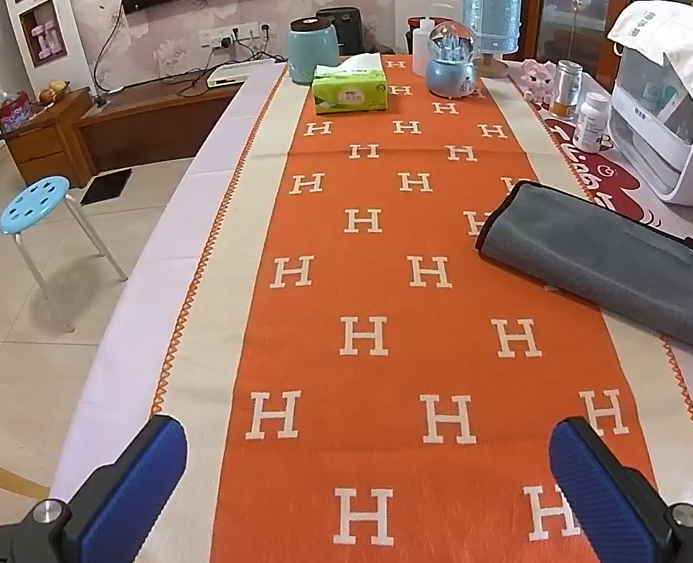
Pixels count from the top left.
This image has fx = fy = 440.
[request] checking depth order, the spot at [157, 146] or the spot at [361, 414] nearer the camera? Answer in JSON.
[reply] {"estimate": "spot at [361, 414]"}
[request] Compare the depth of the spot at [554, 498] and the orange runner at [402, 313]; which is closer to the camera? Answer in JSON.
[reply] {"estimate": "spot at [554, 498]"}
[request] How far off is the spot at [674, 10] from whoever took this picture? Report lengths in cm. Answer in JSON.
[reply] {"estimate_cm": 43.0}
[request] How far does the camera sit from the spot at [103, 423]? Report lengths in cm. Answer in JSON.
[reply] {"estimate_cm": 36.0}
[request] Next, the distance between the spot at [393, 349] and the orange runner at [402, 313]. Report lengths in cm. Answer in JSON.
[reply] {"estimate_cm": 4.4}
